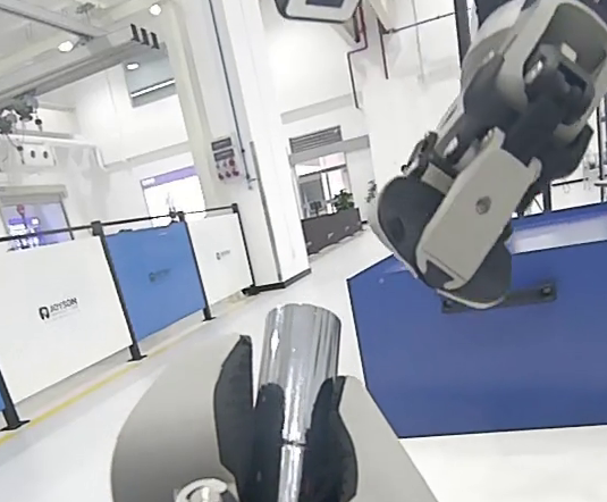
In this photo, of the chrome cylinder at (298,383) and the point at (22,491), the more distant one is the point at (22,491).
The distance from the camera to the point at (605,427) comes out to 0.62 m.
The photo places the point at (193,260) at a depth of 5.81 m.
The z-distance from the camera to the point at (329,126) is 8.05 m.
Behind the point at (179,301), at a greater camera distance, sits the point at (390,143), by 2.58 m.
Taking depth into account, the point at (7,88) and the chrome cylinder at (298,383) are 6.91 m apart.
From where the picture was taken, the point at (7,88) is about 6.05 m away.
